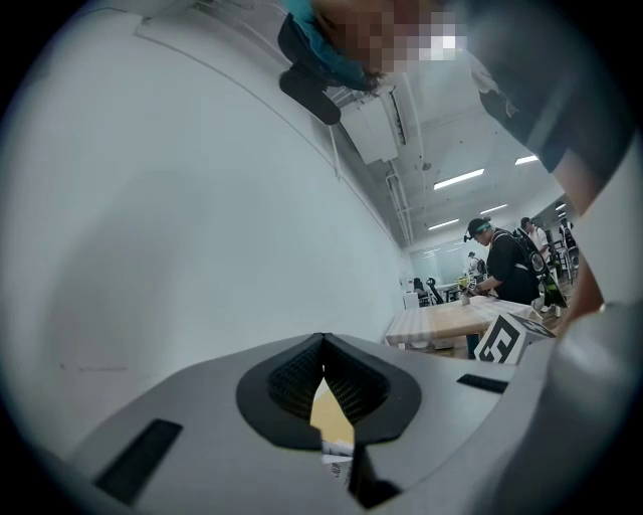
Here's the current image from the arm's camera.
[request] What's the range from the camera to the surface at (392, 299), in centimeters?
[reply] about 183 centimeters
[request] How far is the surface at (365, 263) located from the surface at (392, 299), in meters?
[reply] about 0.97 meters
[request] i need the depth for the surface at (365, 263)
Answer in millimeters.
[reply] about 1214 millimeters
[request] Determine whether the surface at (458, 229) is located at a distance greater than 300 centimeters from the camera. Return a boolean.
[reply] true
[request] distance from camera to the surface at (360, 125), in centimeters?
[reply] about 140 centimeters
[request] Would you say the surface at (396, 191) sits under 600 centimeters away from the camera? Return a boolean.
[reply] true
